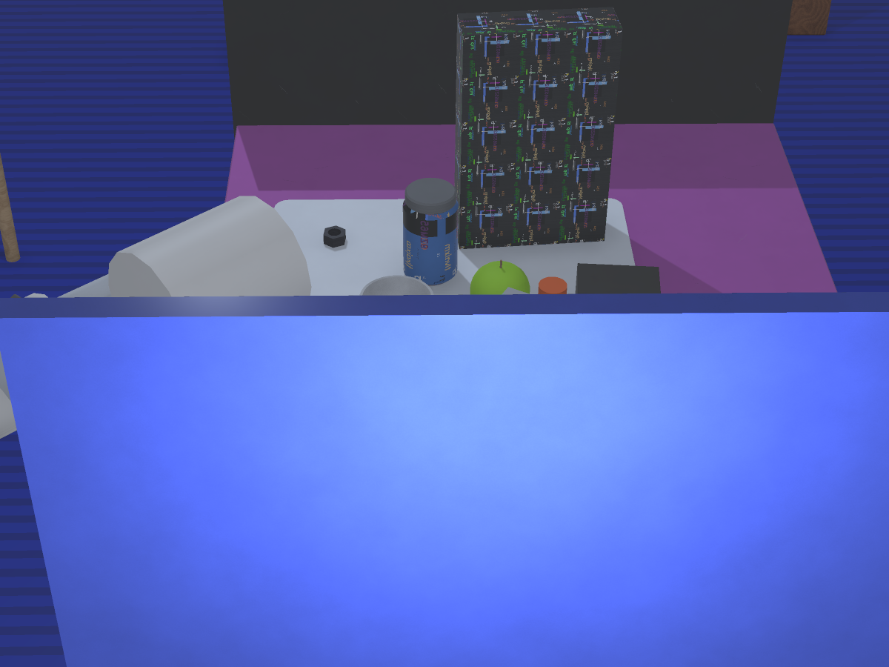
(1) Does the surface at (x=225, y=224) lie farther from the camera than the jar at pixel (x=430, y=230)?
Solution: No.
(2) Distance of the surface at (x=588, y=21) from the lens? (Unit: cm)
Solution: 177 cm, roughly.
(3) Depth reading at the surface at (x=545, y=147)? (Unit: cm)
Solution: Roughly 184 cm.
